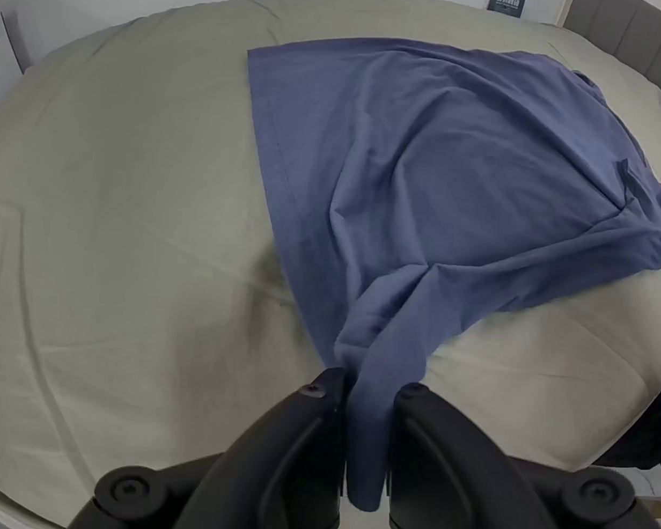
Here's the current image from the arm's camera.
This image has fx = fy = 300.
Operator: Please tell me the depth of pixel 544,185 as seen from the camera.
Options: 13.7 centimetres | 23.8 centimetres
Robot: 23.8 centimetres
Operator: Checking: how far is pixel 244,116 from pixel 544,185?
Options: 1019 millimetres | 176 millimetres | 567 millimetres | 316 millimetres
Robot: 316 millimetres
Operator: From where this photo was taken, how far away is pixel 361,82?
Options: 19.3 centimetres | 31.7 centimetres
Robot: 31.7 centimetres
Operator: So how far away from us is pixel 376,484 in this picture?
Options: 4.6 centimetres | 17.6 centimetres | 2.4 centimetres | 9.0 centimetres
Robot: 9.0 centimetres
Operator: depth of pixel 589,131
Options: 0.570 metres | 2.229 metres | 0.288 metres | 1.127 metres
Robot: 0.288 metres
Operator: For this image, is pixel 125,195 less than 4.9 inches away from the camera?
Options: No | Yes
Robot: No
